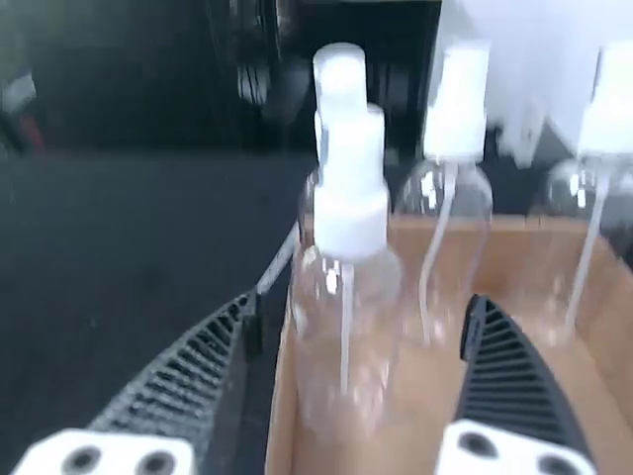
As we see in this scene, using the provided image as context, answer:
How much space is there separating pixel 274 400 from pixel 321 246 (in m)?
0.056

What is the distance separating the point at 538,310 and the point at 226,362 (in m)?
0.187

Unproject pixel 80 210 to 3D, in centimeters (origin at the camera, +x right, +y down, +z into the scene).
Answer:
(-16.7, -1.6, 32.7)

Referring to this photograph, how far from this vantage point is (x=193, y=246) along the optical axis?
11.40 inches

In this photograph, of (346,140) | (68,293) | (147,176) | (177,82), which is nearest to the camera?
(346,140)

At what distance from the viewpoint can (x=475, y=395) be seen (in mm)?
86

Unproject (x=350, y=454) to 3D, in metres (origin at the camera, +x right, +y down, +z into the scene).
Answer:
(0.017, 0.093, 0.190)

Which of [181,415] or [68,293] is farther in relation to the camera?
[68,293]

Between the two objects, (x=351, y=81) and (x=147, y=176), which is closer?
(x=351, y=81)

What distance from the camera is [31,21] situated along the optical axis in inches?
23.49

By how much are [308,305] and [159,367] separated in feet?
0.237

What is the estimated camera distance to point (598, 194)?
189mm

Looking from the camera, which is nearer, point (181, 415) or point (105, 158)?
point (181, 415)

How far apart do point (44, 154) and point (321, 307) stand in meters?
0.347

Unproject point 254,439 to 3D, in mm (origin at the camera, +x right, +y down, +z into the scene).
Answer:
(-24, 89, 195)

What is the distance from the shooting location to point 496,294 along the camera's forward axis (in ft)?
0.828

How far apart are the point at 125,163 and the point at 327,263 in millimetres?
283

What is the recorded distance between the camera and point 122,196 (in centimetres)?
33.7

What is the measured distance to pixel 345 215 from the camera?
0.140 meters

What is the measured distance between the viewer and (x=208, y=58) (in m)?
0.655

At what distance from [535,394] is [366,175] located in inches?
2.88

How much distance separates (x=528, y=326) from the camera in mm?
231

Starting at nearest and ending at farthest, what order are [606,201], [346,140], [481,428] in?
[481,428], [346,140], [606,201]
